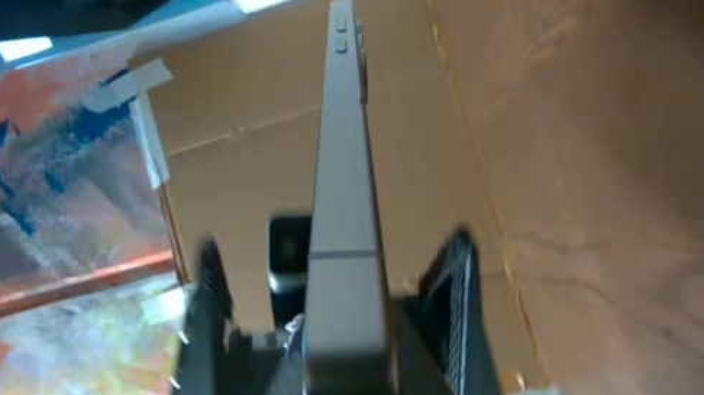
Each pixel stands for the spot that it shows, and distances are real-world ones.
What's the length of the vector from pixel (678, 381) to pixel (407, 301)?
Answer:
0.284 metres
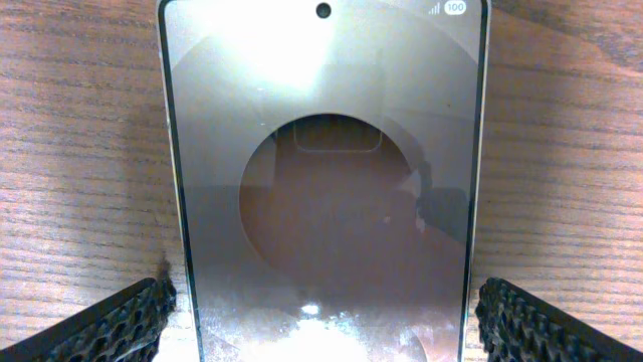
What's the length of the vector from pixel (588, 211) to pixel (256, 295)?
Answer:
0.102 metres
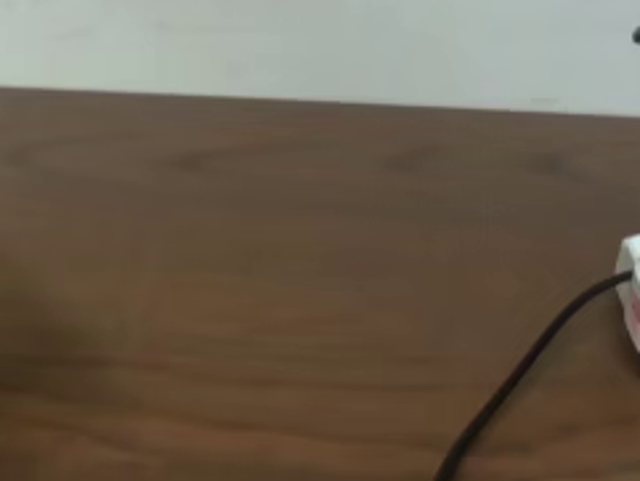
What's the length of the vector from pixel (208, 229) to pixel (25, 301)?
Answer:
0.103 metres
